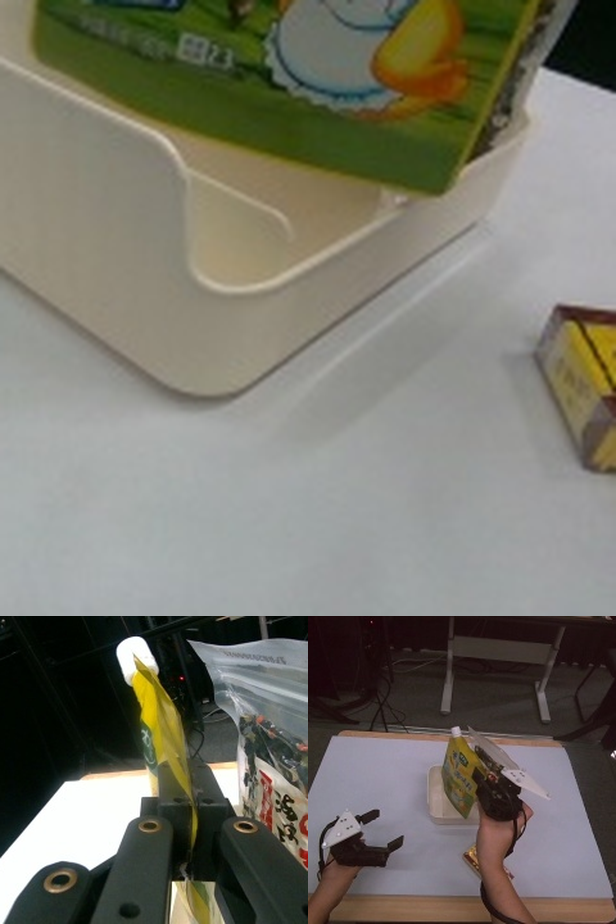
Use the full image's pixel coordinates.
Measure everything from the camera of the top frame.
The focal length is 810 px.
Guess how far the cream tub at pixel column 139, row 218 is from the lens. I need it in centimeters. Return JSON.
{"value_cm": 21.8}

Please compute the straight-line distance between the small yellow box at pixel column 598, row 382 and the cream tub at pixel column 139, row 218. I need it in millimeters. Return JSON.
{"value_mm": 155}

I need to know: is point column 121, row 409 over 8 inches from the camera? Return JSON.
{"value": true}

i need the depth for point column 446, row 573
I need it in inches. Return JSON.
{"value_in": 8.9}

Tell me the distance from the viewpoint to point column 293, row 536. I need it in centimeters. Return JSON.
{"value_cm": 22.5}

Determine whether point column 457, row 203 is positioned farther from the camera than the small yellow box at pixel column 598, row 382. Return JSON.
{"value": true}

